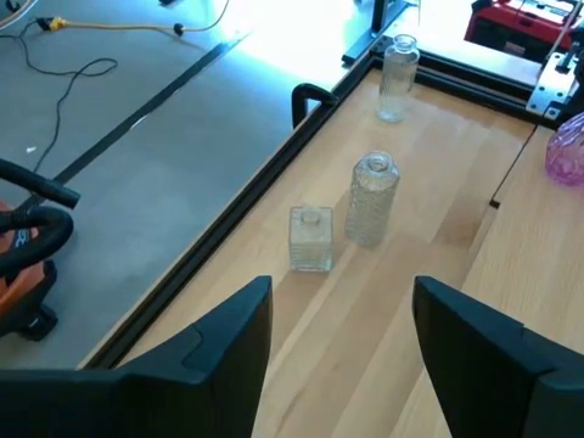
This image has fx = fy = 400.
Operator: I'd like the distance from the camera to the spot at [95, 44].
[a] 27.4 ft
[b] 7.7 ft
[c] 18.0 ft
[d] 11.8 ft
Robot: b
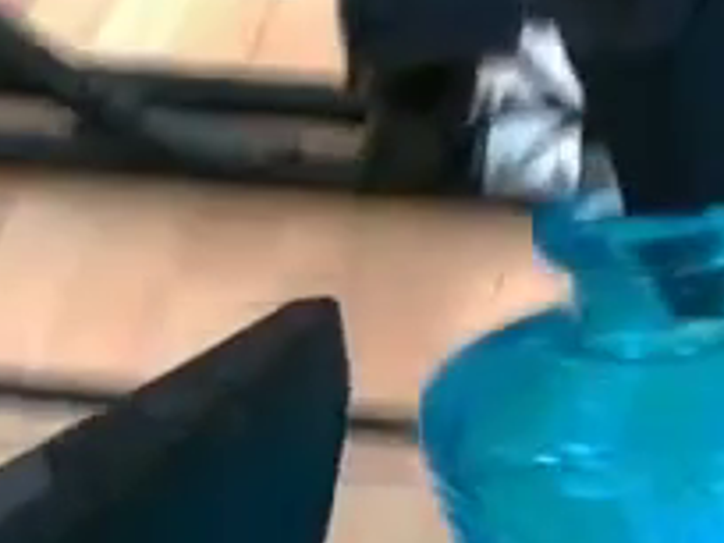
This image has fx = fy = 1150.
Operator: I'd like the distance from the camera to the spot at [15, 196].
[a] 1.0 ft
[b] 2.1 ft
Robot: b
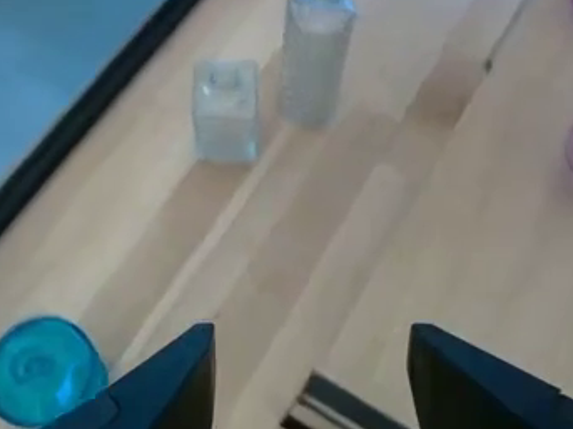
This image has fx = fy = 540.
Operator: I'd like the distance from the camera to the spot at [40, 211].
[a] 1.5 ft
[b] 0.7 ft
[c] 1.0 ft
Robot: a
